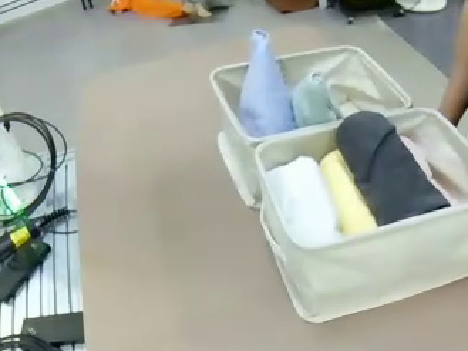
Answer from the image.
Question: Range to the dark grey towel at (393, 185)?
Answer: 61.7 centimetres

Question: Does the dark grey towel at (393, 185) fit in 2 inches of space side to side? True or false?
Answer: False

